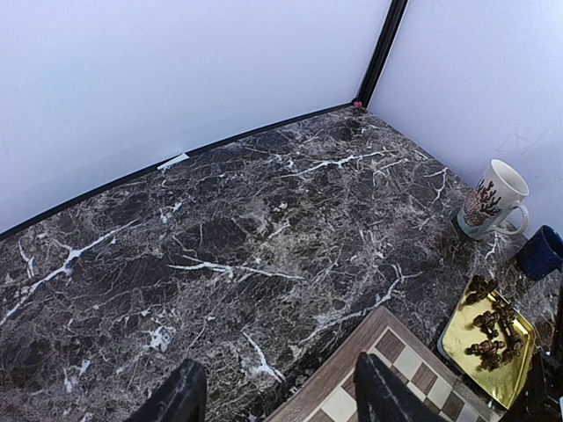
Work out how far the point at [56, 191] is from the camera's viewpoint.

377 millimetres

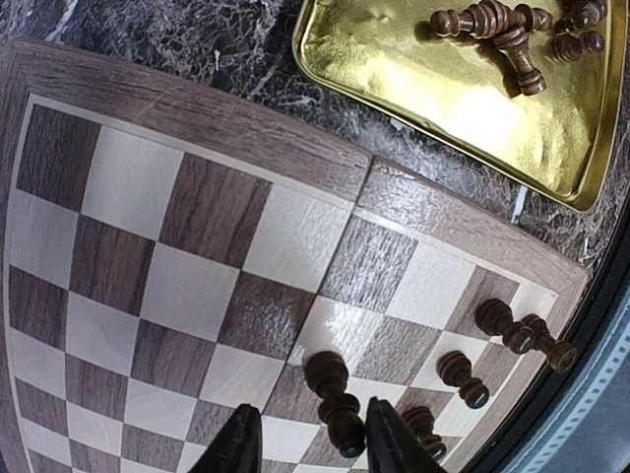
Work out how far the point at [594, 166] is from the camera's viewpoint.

139 millimetres

